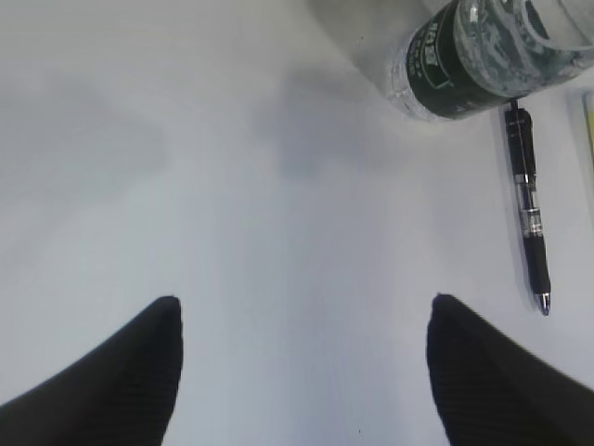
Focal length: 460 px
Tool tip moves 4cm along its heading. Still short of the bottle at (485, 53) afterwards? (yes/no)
Yes
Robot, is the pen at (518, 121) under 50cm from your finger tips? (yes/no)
Yes
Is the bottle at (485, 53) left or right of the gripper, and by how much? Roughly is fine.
Around 3in to the right.
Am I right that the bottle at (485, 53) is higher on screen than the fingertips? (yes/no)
Yes.
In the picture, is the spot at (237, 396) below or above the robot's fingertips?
The spot at (237, 396) appears below the robot's fingertips in the picture.
